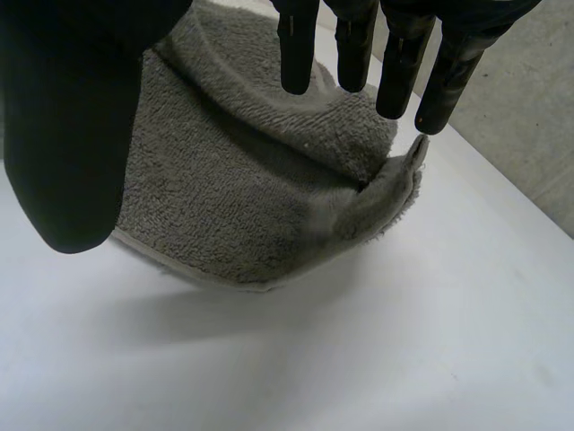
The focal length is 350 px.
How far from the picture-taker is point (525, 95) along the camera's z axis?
1.860 feet

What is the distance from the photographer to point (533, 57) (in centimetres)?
55.9

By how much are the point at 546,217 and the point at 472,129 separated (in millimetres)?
199

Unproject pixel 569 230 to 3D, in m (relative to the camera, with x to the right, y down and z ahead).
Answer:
(0.422, 0.026, 0.516)

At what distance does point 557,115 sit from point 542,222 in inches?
6.64

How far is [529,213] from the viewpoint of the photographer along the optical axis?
0.513 meters

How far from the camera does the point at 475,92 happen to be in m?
0.632

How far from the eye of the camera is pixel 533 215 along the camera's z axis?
20.18 inches

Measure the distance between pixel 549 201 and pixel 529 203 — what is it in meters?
0.029

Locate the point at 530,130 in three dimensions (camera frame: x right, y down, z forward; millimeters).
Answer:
(395, -131, 561)

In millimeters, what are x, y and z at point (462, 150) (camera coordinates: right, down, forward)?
(302, -105, 594)

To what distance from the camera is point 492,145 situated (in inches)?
23.93

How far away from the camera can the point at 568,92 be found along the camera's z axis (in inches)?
20.52

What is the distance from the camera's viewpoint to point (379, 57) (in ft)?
2.654

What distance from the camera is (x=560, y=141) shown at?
528mm
